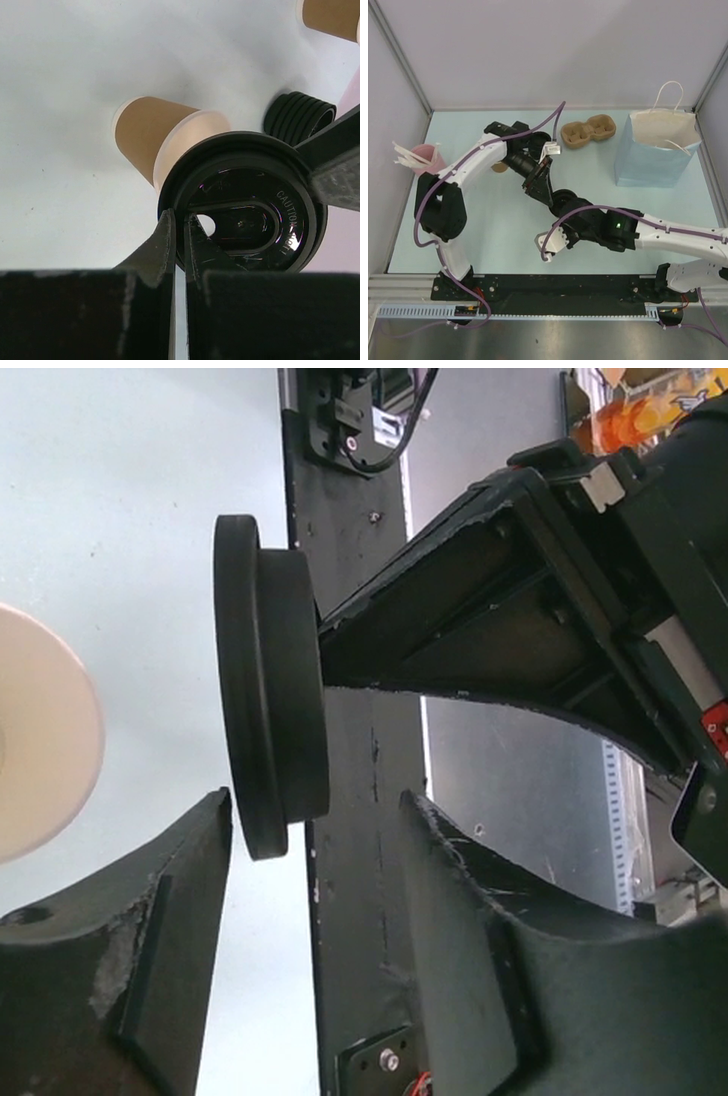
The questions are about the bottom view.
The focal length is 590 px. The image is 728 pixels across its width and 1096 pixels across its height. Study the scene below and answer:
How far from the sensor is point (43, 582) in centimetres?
28.3

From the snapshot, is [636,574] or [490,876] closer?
[490,876]

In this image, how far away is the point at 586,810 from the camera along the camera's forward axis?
67.6 cm

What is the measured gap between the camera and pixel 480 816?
526mm

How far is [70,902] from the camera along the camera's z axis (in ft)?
0.258

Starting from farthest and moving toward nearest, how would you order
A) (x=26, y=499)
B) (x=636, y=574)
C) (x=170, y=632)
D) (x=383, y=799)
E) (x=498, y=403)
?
(x=498, y=403)
(x=383, y=799)
(x=170, y=632)
(x=26, y=499)
(x=636, y=574)

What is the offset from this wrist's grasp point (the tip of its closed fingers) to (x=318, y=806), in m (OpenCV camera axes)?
(0.001, -0.001, -0.004)

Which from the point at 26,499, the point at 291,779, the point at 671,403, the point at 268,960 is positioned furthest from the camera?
the point at 671,403

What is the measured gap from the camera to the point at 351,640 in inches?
6.99

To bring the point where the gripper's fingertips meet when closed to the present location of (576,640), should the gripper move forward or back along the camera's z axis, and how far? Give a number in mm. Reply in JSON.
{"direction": "forward", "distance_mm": 26}

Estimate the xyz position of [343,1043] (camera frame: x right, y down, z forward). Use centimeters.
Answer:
(-1.4, 20.5, 38.6)

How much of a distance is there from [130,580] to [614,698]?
0.256 meters

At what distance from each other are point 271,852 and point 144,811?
7.50 inches

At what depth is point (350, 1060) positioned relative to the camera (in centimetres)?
39.0

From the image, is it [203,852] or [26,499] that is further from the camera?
[26,499]

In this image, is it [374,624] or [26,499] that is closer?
[374,624]

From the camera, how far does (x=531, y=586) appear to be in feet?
0.542

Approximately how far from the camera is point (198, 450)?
359 mm

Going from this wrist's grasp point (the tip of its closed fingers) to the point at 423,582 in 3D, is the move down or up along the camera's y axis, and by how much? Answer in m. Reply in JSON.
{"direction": "up", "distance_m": 0.061}

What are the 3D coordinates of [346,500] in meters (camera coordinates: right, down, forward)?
(-0.014, -0.173, 0.445)

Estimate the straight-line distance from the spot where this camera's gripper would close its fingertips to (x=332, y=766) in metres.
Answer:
0.258

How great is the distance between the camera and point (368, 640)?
0.177m

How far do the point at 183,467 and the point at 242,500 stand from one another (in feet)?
0.142

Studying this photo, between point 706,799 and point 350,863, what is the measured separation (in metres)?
0.247

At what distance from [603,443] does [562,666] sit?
2.579 feet

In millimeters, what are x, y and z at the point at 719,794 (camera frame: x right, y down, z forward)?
(118, 20, 204)
